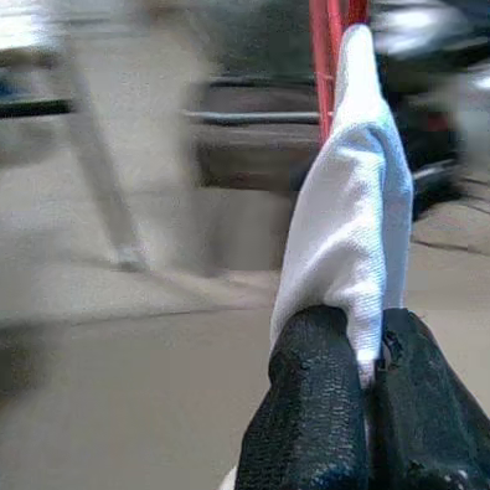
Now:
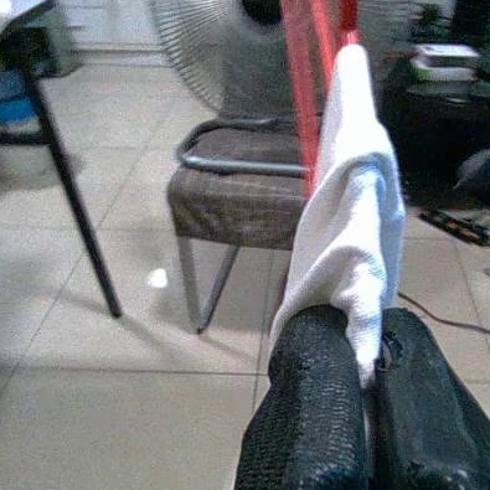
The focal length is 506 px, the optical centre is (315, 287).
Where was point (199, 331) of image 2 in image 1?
[218, 273]
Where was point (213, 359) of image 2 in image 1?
[237, 296]
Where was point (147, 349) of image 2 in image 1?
[168, 295]
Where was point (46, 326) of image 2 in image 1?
[76, 285]
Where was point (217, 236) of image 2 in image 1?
[236, 183]
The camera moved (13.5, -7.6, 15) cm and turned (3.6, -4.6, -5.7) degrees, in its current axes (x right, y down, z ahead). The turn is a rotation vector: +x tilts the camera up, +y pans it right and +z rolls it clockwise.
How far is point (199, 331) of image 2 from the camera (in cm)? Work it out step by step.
In image 1: (218, 273)
Lens distortion: small
With the camera's turn undone = (218, 273) rotated by (-3.6, 4.6, 5.7) degrees = (260, 297)
Shift in x = 260 - 199 = 61 px
Pixels from centre = 260 - 315 = -55 px
Depth = (focal length × move right - pixels from centre × move ahead) / shift = (506 × 13.5 - (-55) × 15) / 61 = (6831 - (-825)) / 61 = 7656 / 61 = 125.5 cm
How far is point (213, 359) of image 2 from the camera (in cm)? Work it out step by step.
In image 1: (237, 296)
Lens distortion: small
With the camera's turn undone = (237, 296) rotated by (-3.6, 4.6, 5.7) degrees = (276, 322)
Shift in x = 276 - 213 = 63 px
Pixels from centre = 276 - 315 = -39 px
Depth = (focal length × move right - pixels from centre × move ahead) / shift = (506 × 13.5 - (-39) × 15) / 63 = (6831 - (-585)) / 63 = 7416 / 63 = 117.7 cm
